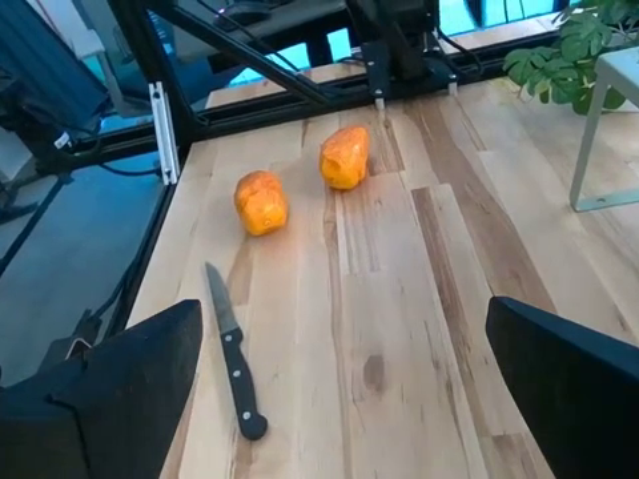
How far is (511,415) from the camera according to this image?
30.2 centimetres

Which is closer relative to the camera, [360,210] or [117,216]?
[360,210]

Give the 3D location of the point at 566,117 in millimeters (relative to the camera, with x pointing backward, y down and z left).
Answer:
(-532, -150, -305)

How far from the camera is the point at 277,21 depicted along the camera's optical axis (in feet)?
2.825

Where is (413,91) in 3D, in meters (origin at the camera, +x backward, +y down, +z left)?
(-0.642, -0.221, -0.140)

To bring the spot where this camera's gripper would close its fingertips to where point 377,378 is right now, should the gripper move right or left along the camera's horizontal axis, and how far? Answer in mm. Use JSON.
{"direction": "right", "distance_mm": 37}

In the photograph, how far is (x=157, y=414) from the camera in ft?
0.268

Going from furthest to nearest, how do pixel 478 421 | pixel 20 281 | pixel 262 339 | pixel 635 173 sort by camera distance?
pixel 20 281, pixel 635 173, pixel 262 339, pixel 478 421

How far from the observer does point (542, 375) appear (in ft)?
0.284

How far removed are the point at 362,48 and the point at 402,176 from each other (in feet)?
1.062

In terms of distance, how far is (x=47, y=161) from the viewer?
2.389 feet

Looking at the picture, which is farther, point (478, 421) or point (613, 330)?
point (613, 330)

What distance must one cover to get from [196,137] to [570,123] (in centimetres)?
53.8

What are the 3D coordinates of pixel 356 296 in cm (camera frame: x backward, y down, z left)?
(-40.7, 5.3, -3.4)

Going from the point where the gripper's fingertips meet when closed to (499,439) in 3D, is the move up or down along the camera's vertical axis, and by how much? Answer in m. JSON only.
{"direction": "down", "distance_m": 0.118}

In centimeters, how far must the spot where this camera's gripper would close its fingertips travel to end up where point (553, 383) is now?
4.6

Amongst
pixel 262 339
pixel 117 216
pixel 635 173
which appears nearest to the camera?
pixel 262 339

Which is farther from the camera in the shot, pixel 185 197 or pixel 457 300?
pixel 185 197

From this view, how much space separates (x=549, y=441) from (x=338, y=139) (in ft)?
1.525

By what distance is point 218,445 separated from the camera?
0.332 meters

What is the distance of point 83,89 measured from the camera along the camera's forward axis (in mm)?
2583

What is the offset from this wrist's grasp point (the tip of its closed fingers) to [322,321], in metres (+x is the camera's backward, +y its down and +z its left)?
(-0.286, 0.056, 0.006)

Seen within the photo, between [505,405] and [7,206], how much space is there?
2908 millimetres

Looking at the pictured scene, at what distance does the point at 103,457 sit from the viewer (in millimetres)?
64

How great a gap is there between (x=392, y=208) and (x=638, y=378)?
425 mm

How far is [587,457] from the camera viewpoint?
0.076 meters

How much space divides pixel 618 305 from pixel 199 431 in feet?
1.152
